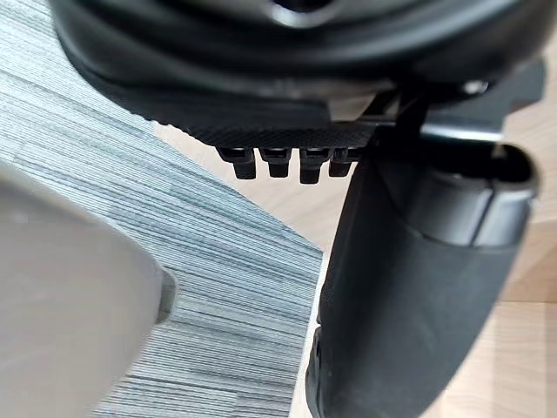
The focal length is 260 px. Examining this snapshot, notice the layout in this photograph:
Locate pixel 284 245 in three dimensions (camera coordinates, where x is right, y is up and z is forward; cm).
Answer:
(-1.3, -5.4, 58.5)

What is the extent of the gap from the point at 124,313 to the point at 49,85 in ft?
1.820

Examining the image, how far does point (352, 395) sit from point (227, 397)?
0.508 metres

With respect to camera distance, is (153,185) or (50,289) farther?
(153,185)

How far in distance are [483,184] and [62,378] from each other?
0.484 feet

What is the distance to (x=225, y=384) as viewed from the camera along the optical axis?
0.472 metres

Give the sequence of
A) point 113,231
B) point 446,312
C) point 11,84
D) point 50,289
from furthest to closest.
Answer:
point 11,84, point 113,231, point 50,289, point 446,312

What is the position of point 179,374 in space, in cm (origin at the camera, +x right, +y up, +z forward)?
(-19.0, -26.5, 44.4)

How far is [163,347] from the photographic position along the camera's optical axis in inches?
17.42

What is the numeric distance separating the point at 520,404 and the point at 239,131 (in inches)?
26.42

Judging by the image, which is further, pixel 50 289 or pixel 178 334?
pixel 178 334

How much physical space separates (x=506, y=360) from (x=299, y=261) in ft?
1.447

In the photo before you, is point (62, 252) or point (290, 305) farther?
point (290, 305)

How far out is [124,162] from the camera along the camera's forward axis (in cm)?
48.1

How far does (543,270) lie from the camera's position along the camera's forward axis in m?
0.344

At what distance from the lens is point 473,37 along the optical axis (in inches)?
1.60

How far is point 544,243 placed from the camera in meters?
0.288

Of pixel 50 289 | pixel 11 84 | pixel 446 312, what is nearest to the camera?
pixel 446 312

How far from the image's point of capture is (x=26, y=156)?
0.416 metres

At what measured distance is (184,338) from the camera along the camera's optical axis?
18.10 inches

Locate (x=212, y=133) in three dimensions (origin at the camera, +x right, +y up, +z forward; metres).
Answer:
(-0.022, 0.026, 0.075)

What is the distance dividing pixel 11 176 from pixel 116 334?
8.4 cm

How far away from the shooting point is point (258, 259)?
21.67 inches
